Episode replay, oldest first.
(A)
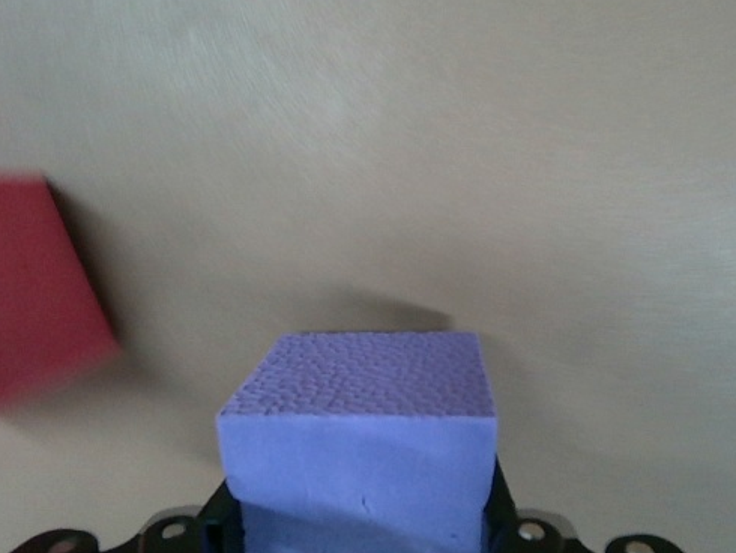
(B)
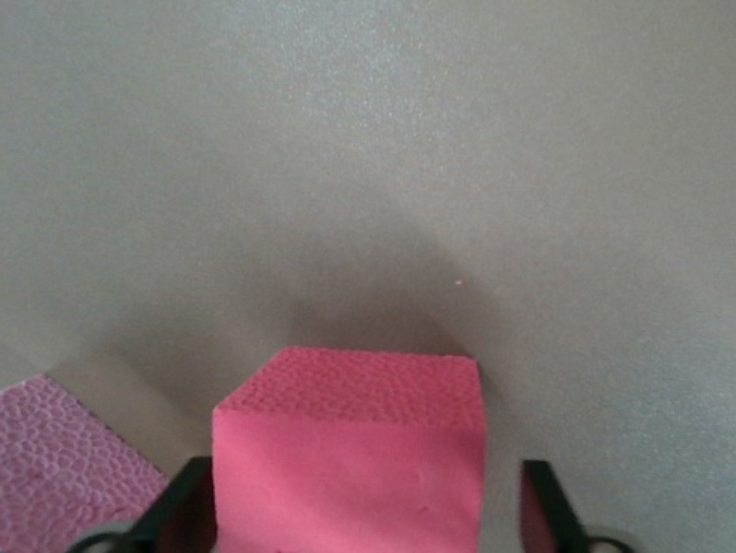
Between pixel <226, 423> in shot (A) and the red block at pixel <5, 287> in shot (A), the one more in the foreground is pixel <226, 423> in shot (A).
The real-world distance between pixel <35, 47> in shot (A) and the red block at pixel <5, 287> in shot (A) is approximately 0.079 m.
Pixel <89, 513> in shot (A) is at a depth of 0.214 m.
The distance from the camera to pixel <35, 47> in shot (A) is 0.187 m.
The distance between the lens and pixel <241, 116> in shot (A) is 0.184 m.
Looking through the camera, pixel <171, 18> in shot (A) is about 0.181 m away.
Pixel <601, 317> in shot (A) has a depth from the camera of 0.182 m.
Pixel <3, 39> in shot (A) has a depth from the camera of 0.188 m.
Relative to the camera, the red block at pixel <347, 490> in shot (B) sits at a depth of 0.127 m.
